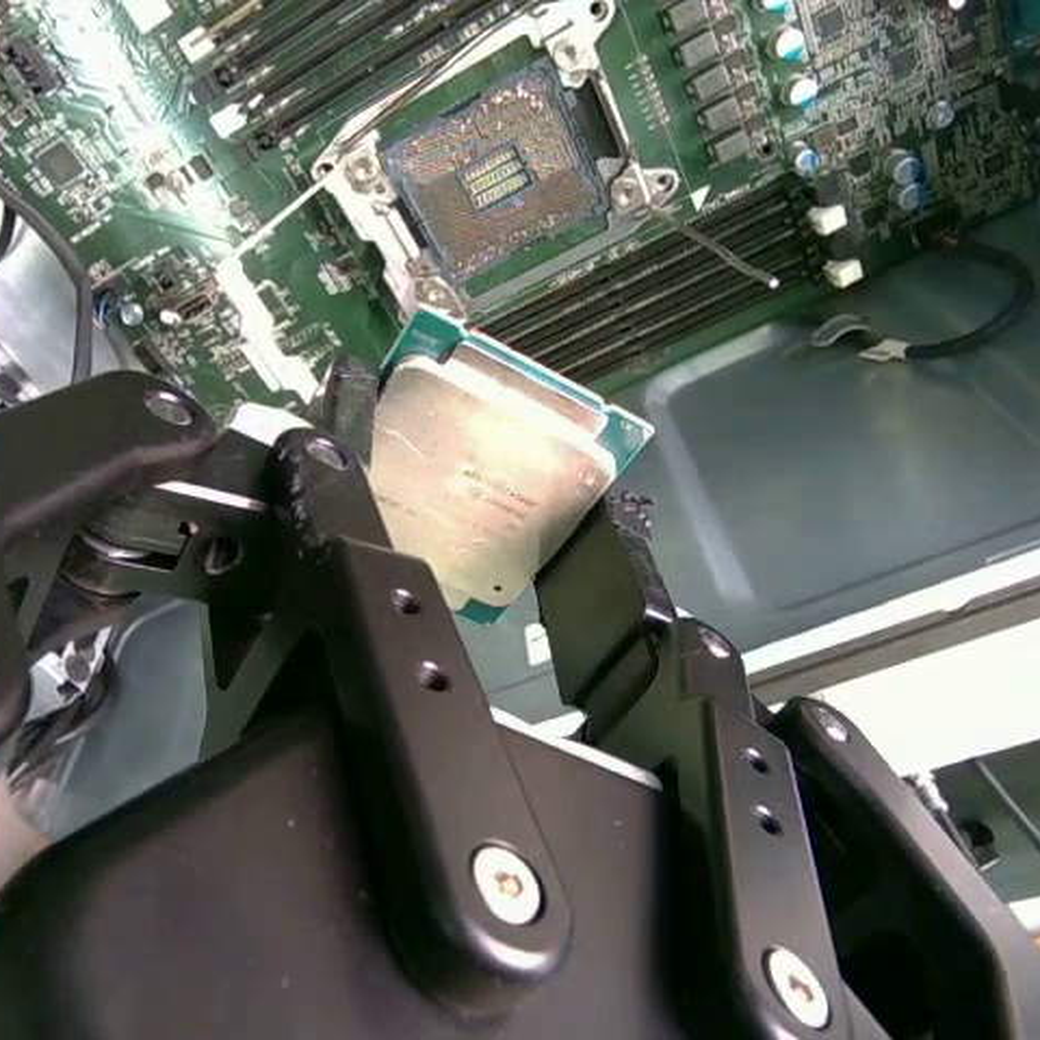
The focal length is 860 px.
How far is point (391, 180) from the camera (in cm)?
27.4
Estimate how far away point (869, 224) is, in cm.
28.2
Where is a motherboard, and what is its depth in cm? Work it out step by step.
Pixel: (605, 183)
Edge pixels: (40, 206), (1012, 206)
Span in pixels = 1012 - 40 = 972 px
Physical span ≈ 32.1 cm
Depth = focal length * physical span / span in pixels = 860 * 32.1 / 972 = 28.4 cm
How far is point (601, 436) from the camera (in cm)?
14.5
